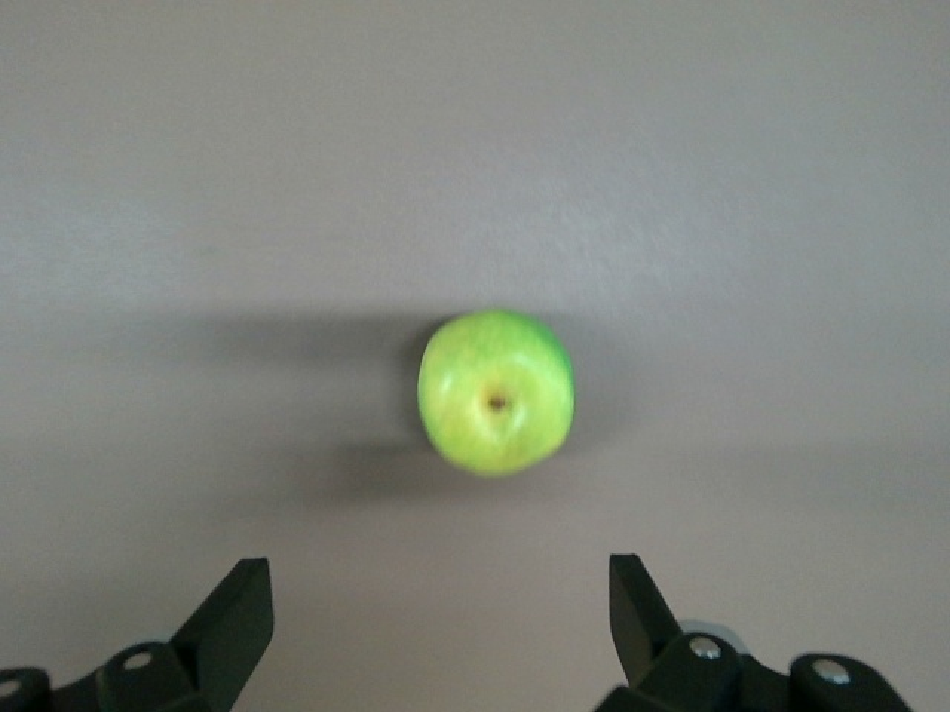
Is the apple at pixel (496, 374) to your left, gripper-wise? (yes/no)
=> no
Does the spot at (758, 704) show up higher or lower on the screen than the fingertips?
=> In the picture, the spot at (758, 704) appears lower than the fingertips.
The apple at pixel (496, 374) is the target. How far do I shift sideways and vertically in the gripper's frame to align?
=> Aligning the claw with the apple at pixel (496, 374) in the gripper frame takes 2 centimetres to the right and 4 centimetres up.
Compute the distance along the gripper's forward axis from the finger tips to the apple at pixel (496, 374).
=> Along where the gripper points, the separation between its tips and the apple at pixel (496, 374) is 11 centimetres.
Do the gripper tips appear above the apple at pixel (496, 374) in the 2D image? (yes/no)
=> No.
